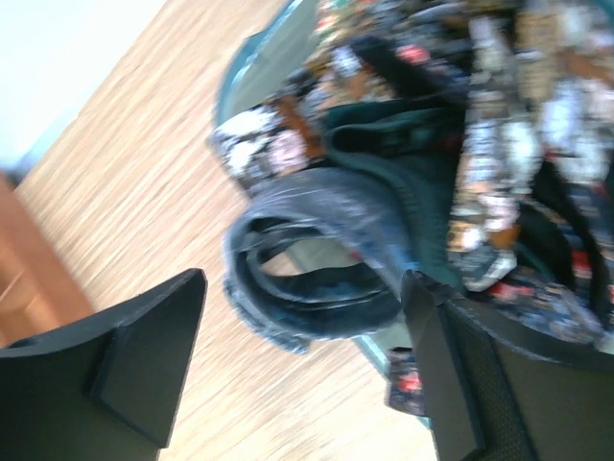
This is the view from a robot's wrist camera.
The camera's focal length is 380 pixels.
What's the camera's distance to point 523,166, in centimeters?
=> 17.2 cm
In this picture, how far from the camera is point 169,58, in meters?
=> 0.413 m
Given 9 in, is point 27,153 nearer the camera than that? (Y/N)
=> N
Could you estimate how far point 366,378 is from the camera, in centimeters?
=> 34.9 cm
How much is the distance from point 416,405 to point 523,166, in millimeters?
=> 133 mm
